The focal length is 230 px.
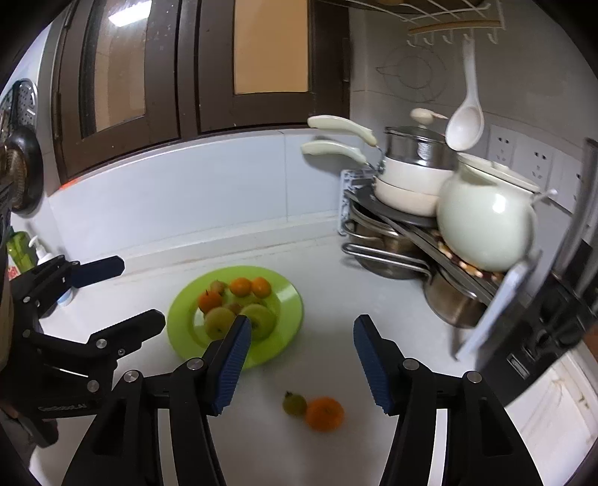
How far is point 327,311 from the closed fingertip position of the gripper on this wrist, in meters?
0.244

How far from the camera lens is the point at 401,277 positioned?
0.423 m

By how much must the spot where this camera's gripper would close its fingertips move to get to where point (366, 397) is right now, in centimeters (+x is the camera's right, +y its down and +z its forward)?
(7.8, 13.7, 11.0)

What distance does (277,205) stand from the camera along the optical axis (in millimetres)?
494

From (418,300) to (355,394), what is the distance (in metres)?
0.219

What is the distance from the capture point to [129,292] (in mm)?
378

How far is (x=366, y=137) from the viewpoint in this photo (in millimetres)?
361

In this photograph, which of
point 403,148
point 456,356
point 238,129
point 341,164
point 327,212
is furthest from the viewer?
point 327,212

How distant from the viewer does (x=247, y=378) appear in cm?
26.2

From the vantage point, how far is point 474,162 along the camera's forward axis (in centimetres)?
19.8

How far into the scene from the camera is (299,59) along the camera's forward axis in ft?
1.286

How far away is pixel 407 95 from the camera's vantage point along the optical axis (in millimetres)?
364

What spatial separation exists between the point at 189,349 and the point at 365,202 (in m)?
0.389

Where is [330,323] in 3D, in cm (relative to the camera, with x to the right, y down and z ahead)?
(4.4, 10.2, 34.4)

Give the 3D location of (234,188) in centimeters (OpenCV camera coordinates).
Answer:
(-13.7, -13.8, 44.0)

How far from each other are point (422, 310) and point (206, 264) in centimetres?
43.8

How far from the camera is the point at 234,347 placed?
0.086 m

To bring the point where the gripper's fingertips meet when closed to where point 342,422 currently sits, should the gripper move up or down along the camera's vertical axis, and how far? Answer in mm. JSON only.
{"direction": "down", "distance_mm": 154}

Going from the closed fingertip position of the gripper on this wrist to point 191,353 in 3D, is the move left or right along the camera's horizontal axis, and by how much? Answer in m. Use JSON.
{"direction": "left", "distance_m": 0.152}

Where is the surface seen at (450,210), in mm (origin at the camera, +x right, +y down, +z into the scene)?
(194, -61, 251)

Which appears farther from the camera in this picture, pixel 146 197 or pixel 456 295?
pixel 146 197

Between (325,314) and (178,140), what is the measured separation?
45.5 centimetres

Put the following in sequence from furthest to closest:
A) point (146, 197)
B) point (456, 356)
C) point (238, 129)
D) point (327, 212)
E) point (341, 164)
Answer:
point (327, 212) → point (341, 164) → point (238, 129) → point (146, 197) → point (456, 356)

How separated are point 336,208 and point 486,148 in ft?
1.259

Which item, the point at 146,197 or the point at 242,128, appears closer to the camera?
the point at 146,197

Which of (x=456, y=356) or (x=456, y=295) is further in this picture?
(x=456, y=295)

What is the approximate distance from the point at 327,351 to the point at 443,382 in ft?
0.833
